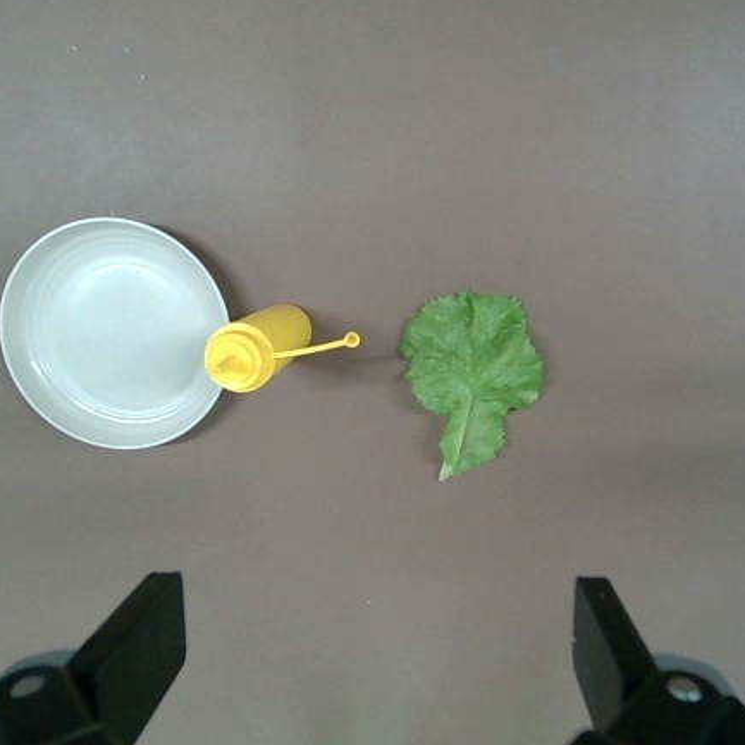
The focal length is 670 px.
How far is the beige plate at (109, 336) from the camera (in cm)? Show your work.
Real size ≈ 20.0 cm
Opposite edges: (98, 447), (124, 219)
Size in the image = sqrt((124 - 98)^2 + (447 - 219)^2) = 229 px
Distance from the camera = focal length * real size / size in the image = 670 * 20.0 / 229 = 58.5 cm
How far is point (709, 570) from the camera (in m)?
0.618
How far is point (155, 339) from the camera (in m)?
0.581
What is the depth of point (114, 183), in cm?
56.2
